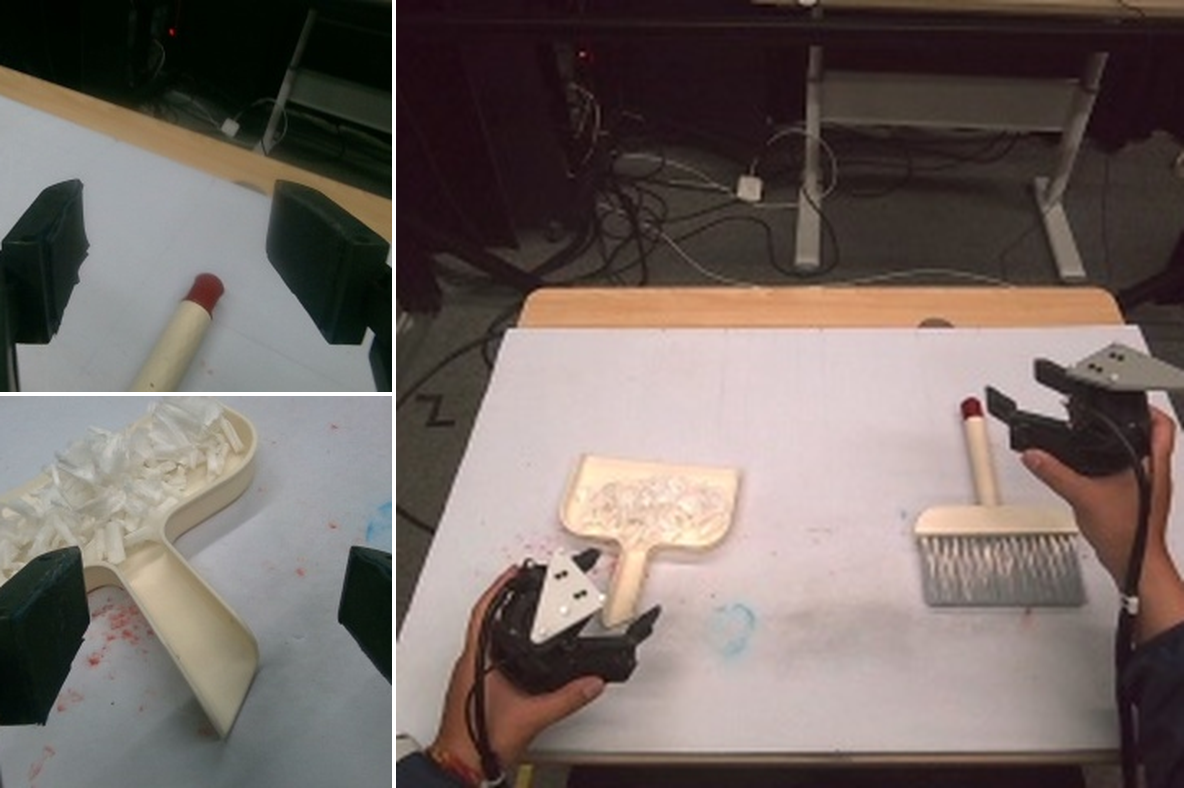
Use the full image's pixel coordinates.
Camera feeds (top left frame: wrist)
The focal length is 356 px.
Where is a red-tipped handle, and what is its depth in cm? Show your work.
Pixel: (186, 322)
Opposite edges: (165, 329), (198, 348)
Apparent size = √((198 − 165)² + (348 − 329)²) = 38 px
Physical size ≈ 2.2 cm
Distance = focal length × physical size ÷ apparent size = 356 × 2.2 ÷ 38 = 20.6 cm
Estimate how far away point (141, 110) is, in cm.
178.6
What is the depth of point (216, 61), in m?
1.716
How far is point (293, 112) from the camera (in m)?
1.610
